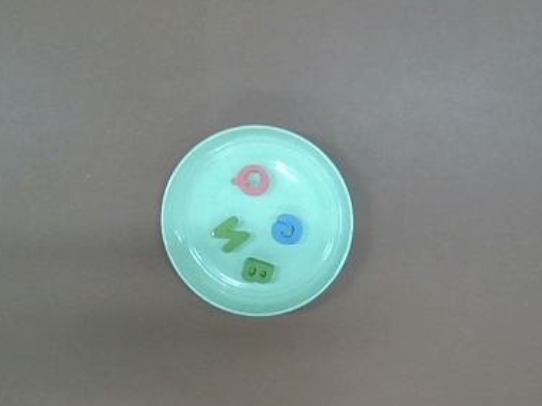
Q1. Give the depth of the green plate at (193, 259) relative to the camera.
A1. 60.2 cm

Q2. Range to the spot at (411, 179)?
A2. 57.8 cm

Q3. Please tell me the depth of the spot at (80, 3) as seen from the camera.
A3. 60.6 cm

